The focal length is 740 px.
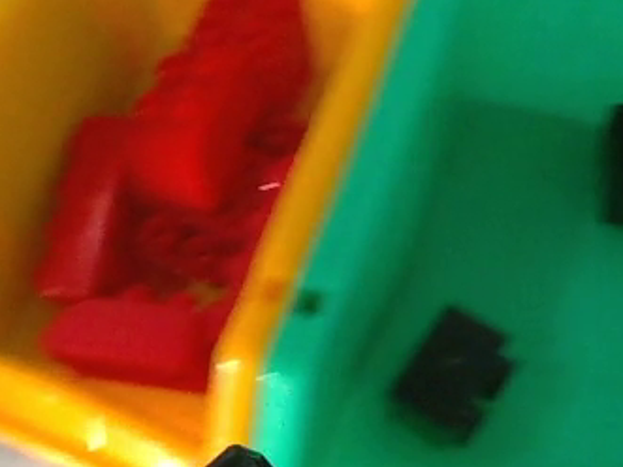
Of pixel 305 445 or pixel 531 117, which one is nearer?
pixel 305 445

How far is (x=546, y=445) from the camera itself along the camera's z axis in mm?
215

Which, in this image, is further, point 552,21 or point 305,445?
point 552,21

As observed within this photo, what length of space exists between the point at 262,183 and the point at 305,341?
0.09 meters

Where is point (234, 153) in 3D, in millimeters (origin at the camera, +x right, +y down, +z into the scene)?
(-24, -25, 234)

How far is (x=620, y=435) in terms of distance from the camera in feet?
0.70

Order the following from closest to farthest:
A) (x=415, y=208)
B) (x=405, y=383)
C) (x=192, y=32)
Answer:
1. (x=405, y=383)
2. (x=415, y=208)
3. (x=192, y=32)

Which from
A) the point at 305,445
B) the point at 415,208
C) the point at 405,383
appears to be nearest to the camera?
the point at 305,445

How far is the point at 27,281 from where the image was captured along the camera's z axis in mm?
252

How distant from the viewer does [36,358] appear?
24.3 cm

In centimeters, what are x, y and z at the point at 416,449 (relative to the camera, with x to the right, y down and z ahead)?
(3.1, 6.4, 21.9)

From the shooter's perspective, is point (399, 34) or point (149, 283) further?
point (149, 283)

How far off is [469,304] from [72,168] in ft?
0.44

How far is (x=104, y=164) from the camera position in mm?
237

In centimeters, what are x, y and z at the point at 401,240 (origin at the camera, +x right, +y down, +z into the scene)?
(2.6, 0.2, 21.5)

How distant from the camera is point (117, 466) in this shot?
7.71 inches

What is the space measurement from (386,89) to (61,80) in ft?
0.39

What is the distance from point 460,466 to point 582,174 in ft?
0.34

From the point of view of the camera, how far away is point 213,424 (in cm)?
17.0

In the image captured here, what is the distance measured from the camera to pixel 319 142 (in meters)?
0.18

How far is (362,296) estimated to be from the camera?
17.9 cm

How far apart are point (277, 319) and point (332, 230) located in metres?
0.02

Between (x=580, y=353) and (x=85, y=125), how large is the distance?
173mm
